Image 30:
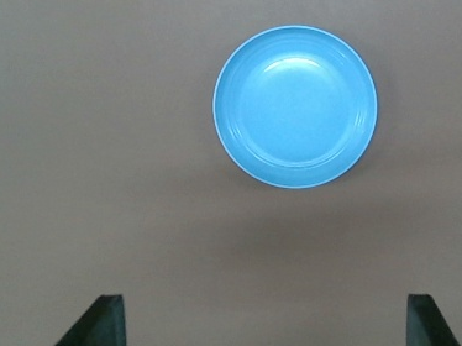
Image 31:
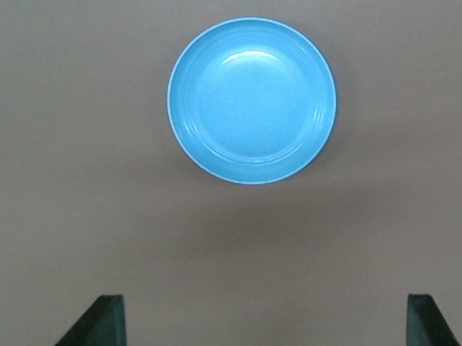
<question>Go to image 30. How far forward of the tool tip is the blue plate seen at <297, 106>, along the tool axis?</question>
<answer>About 17.0 in</answer>
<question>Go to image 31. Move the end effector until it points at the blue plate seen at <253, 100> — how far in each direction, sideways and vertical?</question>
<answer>Left 1.7 in / up 2.1 in</answer>
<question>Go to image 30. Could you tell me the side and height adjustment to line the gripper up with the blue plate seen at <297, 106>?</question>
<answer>Right 0.3 in / up 1.8 in</answer>
